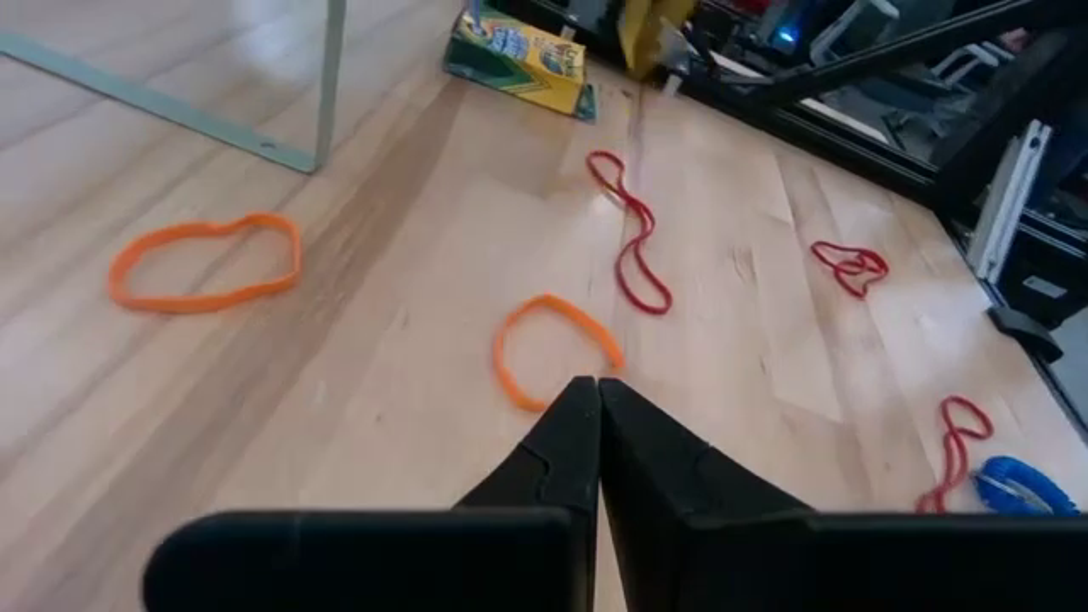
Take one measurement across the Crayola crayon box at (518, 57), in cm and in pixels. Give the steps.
Real size: about 10.0 cm
Endpoints: (450, 34), (585, 81)
Size in pixels = sqrt((585 - 450)^2 + (81 - 34)^2) = 143 px
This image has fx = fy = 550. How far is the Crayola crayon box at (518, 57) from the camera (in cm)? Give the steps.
Depth = focal length * real size / size in pixels = 550 * 10.0 / 143 = 38.5 cm
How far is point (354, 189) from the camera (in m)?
0.269
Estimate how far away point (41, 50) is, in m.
0.257
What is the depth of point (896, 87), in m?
2.610
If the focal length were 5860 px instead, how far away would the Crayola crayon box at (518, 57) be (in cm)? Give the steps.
Depth = focal length * real size / size in pixels = 5860 * 10.0 / 143 = 409.8 cm
